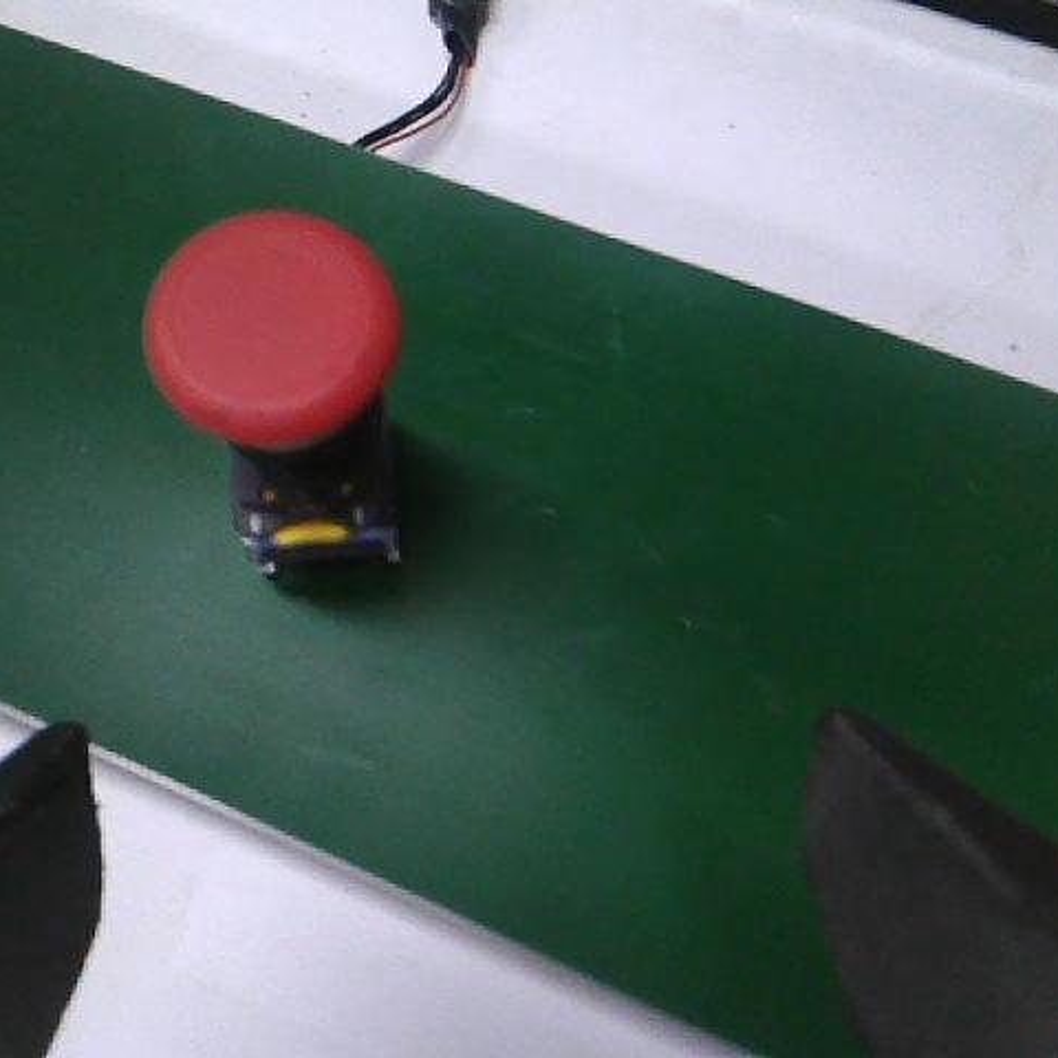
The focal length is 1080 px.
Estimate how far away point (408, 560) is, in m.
0.224
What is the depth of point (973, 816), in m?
0.090
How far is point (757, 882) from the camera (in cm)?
20.2
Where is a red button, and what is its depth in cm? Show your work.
Location: (274, 309)
Opposite edges: (146, 329), (397, 329)
Size in pixels = 397 - 146 = 251 px
True size: about 3.7 cm
Distance from the camera = focal length * true size / size in pixels = 1080 * 3.7 / 251 = 15.9 cm
